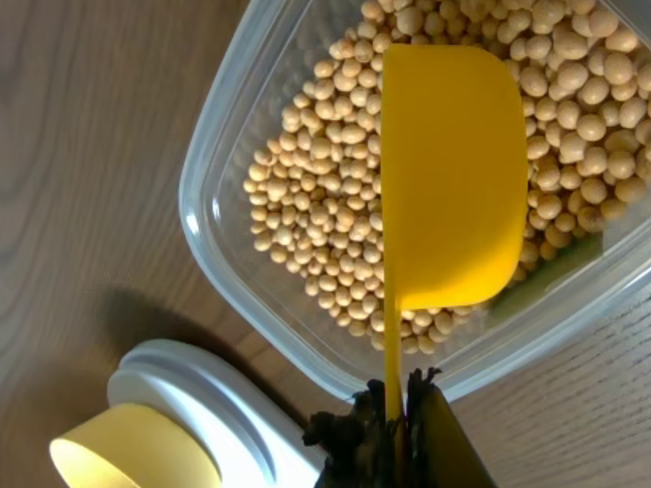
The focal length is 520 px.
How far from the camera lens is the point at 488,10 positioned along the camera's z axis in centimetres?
13.0

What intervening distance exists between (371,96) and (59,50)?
0.213 m

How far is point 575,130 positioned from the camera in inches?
4.99

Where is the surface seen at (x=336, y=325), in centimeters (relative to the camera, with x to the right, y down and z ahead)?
(0.5, 3.1, 19.8)

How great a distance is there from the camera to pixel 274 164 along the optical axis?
189mm

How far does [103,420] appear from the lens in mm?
350

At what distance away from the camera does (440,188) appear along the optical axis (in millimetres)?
99

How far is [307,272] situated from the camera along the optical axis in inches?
7.89

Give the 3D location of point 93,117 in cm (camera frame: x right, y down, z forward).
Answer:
(-12.9, -7.1, 30.8)

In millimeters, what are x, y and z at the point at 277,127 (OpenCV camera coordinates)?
(-16, -39, 179)

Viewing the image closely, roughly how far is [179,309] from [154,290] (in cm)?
2.2

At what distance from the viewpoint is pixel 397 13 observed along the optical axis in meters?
0.147

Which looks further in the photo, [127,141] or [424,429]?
[127,141]

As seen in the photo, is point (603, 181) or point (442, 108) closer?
point (442, 108)

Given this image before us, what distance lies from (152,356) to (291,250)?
20.1cm

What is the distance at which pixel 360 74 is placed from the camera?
161 mm

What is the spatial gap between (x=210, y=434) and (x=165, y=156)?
0.176 metres

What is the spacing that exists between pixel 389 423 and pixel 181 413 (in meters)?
0.290

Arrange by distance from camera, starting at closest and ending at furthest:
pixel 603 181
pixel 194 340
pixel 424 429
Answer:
pixel 424 429
pixel 603 181
pixel 194 340

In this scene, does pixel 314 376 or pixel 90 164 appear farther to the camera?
pixel 90 164

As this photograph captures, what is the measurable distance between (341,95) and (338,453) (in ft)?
0.395

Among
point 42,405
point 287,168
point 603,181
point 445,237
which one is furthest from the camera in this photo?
point 42,405

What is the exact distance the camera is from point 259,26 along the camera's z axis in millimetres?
139
